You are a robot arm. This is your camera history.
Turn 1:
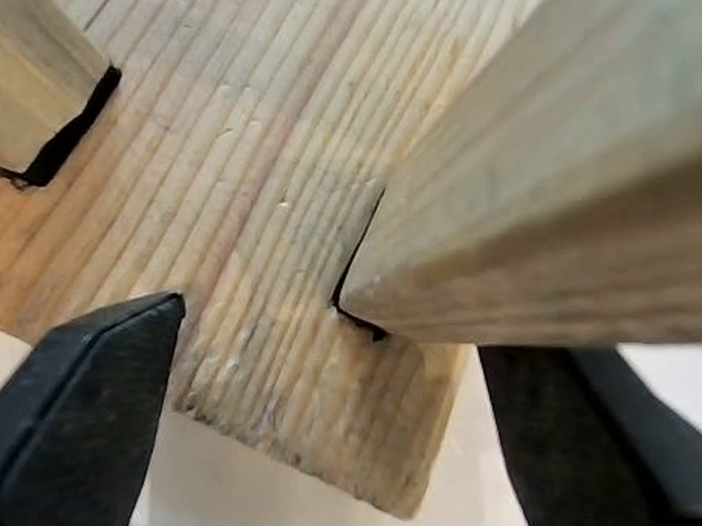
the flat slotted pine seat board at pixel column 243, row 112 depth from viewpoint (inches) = 4.6
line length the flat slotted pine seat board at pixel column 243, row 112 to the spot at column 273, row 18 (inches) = 1.1
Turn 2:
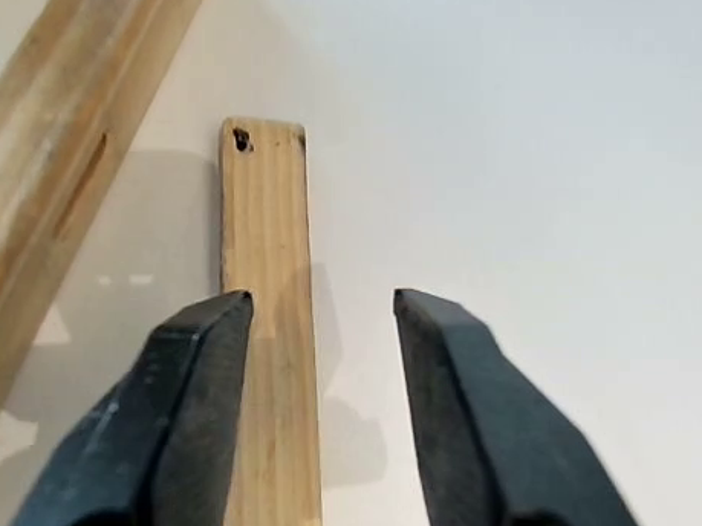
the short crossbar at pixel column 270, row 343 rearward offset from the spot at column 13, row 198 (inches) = 1.0
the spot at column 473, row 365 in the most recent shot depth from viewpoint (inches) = 2.7
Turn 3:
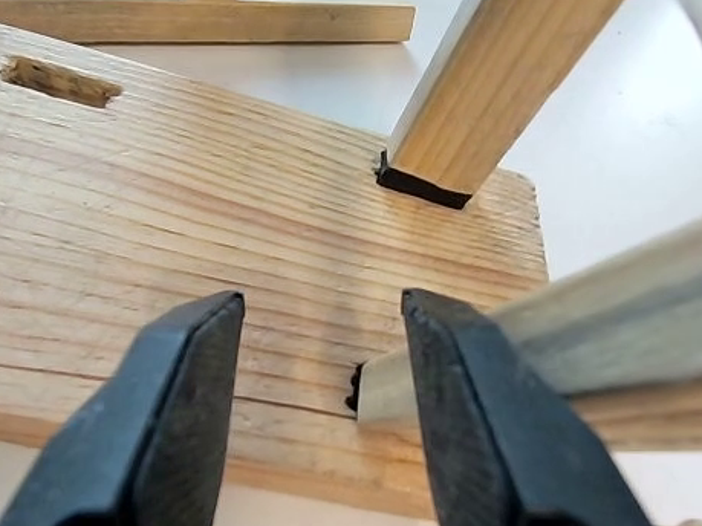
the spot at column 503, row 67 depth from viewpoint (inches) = 5.5
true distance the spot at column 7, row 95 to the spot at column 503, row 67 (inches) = 6.1
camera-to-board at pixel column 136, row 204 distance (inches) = 5.3
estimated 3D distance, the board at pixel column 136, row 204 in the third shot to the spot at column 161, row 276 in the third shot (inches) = 1.0
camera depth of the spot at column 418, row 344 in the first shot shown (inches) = 4.3
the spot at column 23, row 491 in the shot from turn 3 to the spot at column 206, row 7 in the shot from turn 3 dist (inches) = 8.7
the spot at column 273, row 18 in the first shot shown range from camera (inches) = 4.9
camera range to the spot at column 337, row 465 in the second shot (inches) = 4.9
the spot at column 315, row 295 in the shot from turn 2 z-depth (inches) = 5.4
